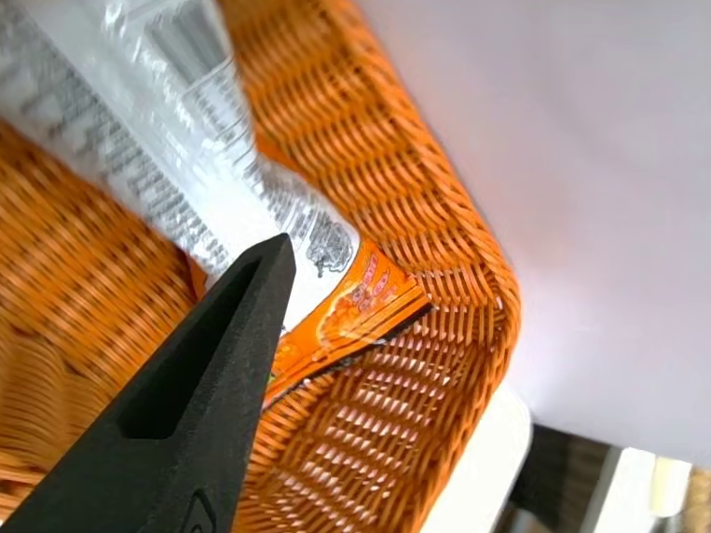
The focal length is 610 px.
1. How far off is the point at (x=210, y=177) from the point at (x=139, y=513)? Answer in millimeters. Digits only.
165
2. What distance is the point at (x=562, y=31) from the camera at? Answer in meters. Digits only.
0.210
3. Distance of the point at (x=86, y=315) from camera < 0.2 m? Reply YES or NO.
NO
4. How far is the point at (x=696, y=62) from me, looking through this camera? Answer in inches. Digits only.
7.4
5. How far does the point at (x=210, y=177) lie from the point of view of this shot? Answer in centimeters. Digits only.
22.0
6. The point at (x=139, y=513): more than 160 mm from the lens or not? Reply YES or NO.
NO
